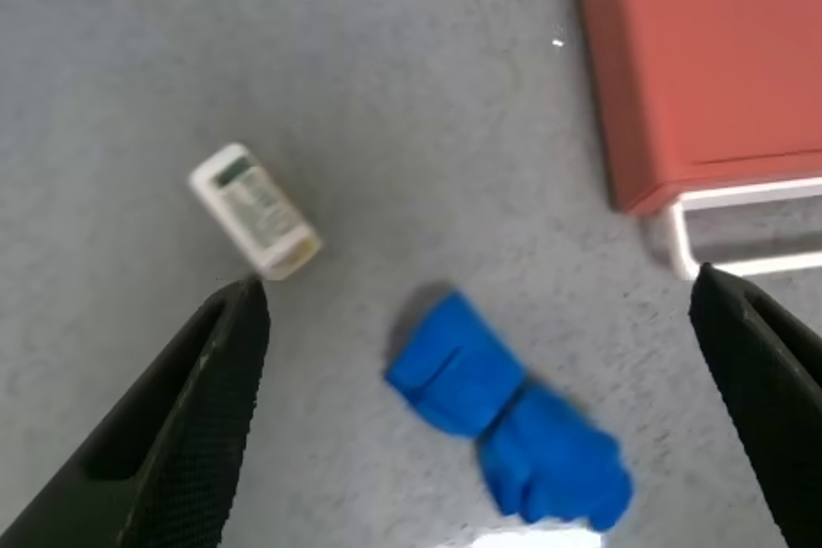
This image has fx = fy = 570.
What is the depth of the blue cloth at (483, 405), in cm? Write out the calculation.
Actual size: about 16.6 cm
Edges: (411, 338), (612, 526)
Apparent size = sqrt((612 - 411)^2 + (526 - 338)^2) = 275 px
Depth = focal length * actual size / apparent size = 570 * 16.6 / 275 = 34.4 cm
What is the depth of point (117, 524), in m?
0.067
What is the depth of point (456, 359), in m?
0.346
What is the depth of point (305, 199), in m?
0.404
